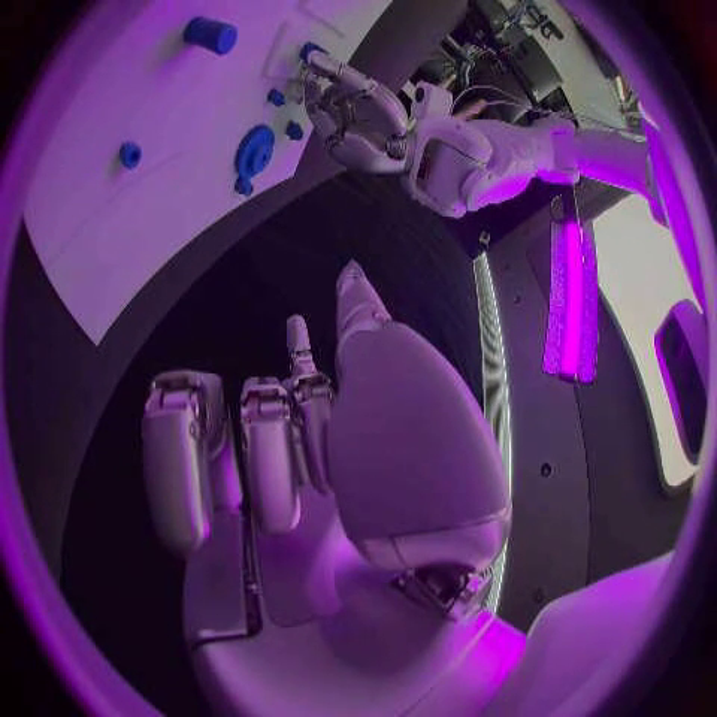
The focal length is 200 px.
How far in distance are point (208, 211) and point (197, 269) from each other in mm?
100

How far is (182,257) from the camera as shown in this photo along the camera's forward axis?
202 mm

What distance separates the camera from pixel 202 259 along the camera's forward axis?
0.825ft

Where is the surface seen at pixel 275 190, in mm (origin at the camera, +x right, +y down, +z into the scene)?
(-153, -265, 330)

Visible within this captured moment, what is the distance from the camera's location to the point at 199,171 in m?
0.133

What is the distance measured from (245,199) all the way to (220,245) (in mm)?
82

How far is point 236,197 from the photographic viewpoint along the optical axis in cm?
22.5

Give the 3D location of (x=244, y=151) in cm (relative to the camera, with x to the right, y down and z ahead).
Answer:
(-12.3, -18.7, 16.3)

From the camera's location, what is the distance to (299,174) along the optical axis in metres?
0.365

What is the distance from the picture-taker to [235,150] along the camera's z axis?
0.520 feet

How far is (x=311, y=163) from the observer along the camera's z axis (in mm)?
377

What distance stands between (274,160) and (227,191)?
93 mm

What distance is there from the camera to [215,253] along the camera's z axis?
0.920 feet

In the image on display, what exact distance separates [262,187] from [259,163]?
88mm

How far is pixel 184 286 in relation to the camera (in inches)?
9.38

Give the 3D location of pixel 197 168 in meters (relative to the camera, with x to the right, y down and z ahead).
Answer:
(-0.152, -0.149, 0.128)
